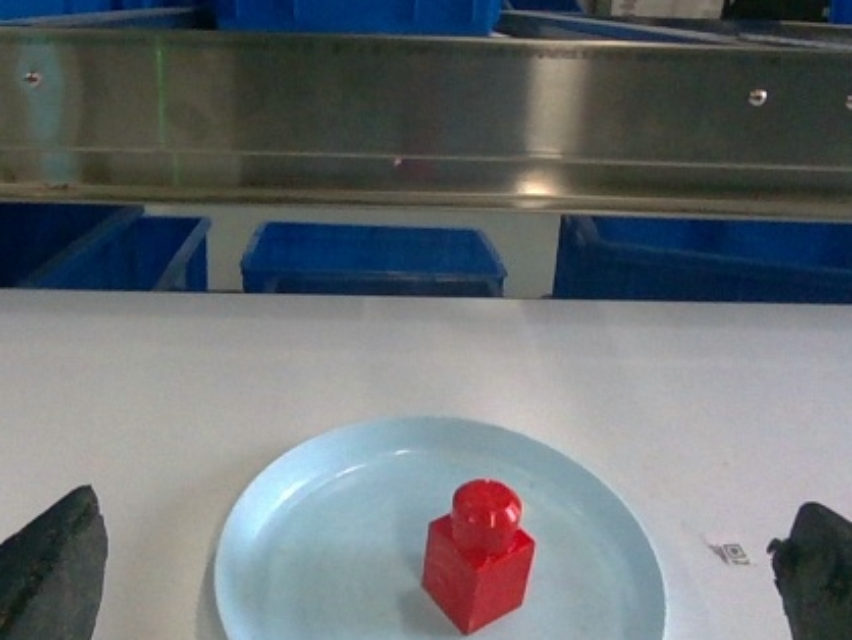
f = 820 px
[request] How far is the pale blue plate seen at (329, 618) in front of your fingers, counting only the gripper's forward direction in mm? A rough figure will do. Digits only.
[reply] 149
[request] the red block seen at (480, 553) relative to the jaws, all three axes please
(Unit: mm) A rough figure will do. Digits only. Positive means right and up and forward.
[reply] [30, -152, 147]
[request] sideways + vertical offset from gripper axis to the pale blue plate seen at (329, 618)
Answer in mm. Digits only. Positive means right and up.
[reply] [-28, -191]
